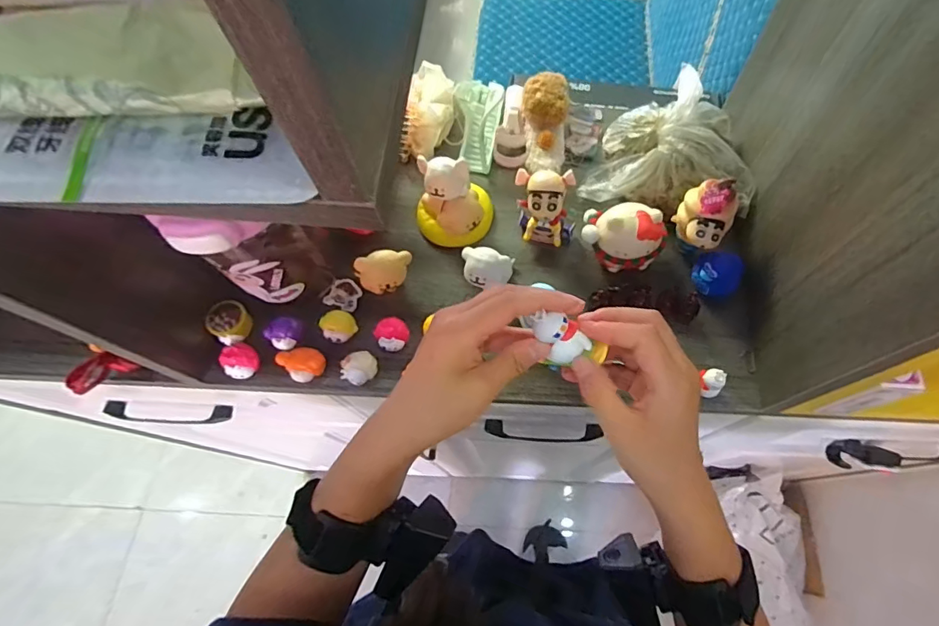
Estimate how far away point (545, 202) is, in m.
0.438
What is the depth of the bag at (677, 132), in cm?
48.9
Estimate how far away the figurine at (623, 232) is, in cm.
45.4
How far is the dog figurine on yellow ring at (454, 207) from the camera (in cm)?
46.0
